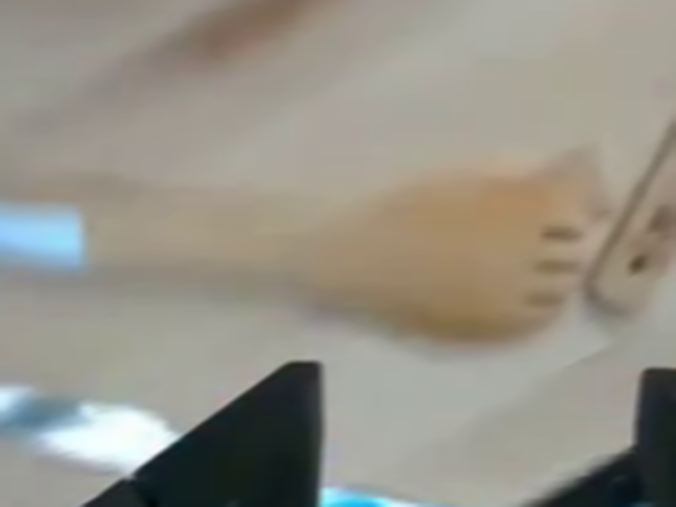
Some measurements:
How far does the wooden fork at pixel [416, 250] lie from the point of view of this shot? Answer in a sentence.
Along the camera's viewing axis, the wooden fork at pixel [416, 250] is 29.5 cm out.

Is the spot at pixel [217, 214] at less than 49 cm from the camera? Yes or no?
yes

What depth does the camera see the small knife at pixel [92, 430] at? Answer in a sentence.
The small knife at pixel [92, 430] appears at a camera distance of 29.8 cm.

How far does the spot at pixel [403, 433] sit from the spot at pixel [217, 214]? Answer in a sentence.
Between the spot at pixel [217, 214] and the spot at pixel [403, 433], the distance is 11.1 cm.

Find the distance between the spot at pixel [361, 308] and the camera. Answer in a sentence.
Judging by eye, the spot at pixel [361, 308] is 30.1 cm from the camera.

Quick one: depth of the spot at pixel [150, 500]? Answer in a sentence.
The spot at pixel [150, 500] sits 7.1 cm from the camera.

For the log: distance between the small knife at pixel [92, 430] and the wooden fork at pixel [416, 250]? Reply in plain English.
Straight-line distance, the small knife at pixel [92, 430] to the wooden fork at pixel [416, 250]: 12.1 cm.

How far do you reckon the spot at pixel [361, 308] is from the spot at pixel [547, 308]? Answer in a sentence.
The distance of the spot at pixel [361, 308] from the spot at pixel [547, 308] is about 6.9 cm.

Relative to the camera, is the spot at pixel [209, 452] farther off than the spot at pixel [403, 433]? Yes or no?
no

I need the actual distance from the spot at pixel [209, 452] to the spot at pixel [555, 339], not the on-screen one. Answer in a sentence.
The segment joining the spot at pixel [209, 452] and the spot at pixel [555, 339] has a length of 26.7 cm.

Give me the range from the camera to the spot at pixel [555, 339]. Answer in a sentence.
Measured from the camera, the spot at pixel [555, 339] is 33.0 cm away.

